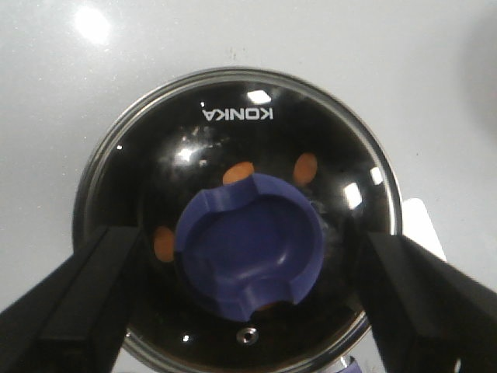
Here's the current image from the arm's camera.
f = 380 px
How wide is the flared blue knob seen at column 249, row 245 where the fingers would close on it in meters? ~0.061 m
